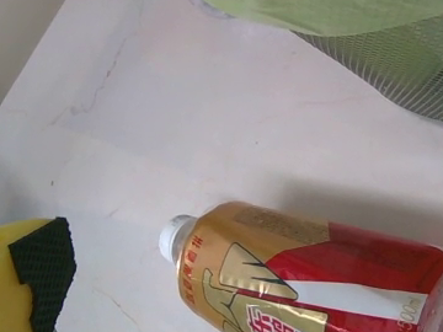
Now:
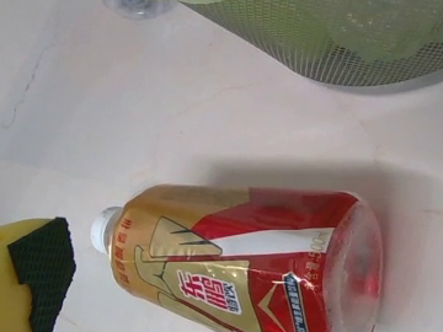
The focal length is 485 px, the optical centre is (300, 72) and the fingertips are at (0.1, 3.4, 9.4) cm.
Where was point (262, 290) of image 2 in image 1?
out of view
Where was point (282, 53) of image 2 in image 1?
[379, 80]
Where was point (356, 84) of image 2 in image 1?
out of view
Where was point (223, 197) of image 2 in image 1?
[300, 230]
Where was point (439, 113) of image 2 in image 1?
out of view
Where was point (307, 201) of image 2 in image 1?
[395, 254]
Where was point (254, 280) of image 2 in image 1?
out of view
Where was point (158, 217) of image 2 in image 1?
[230, 242]
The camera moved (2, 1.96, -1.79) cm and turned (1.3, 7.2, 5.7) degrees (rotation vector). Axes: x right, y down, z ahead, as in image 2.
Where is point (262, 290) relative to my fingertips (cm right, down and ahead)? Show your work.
Same point in image 1: out of view, so can't triangulate
Estimated depth ≈ 20.6 cm
Right of the camera = (x - centre x) · depth / focal length = (262 - 300) · 20.6 / 485 = -1.6 cm
Down from the camera = (y - centre y) · depth / focal length = (290 - 72) · 20.6 / 485 = 9.3 cm
Offset = (right, down, depth) - fingertips = (-1.6, 9.3, 20.6) - (0.1, 3.4, 9.4) = (-1.7, 5.9, 11.2) cm
Would the fingertips close on that exact spot? no
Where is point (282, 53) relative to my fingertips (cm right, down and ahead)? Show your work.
Same point in image 1: (379, 80)
Lens distortion: small
With the camera's turn undone = (379, 80) rotated by (-1.3, -7.2, -5.7) degrees = (318, 86)
Shift in x = 318 - 282 = 36 px
Pixels from centre = 318 - 300 = 18 px
Depth = (focal length · move right - pixels from centre · move ahead) / shift = (485 · 2 - 18 · (-1.79)) / 36 = (970 - (-32.22)) / 36 = 1002.22 / 36 = 27.8 cm
Right of the camera = (x - centre x) · depth / focal length = (282 - 300) · 27.8 / 485 = -1.0 cm
Down from the camera = (y - centre y) · depth / focal length = (53 - 72) · 27.8 / 485 = -1.1 cm
Offset = (right, down, depth) - fingertips = (-1.0, -1.1, 27.8) - (0.1, 3.4, 9.4) = (-1.1, -4.5, 18.4) cm
Would the fingertips close on that exact spot? no
